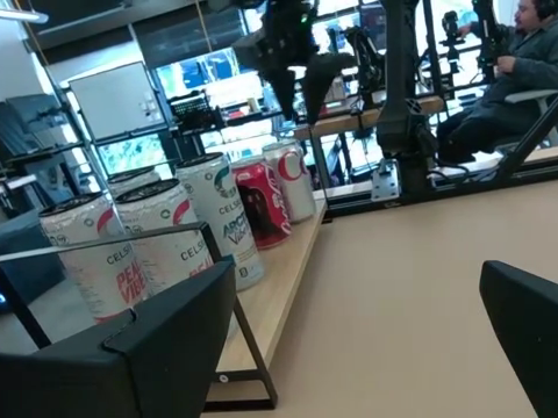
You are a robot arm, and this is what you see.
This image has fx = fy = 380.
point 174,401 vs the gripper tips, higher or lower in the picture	lower
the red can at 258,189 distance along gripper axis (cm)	37.9
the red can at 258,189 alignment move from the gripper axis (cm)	left 9.6, then down 8.5
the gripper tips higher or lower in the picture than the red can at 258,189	lower
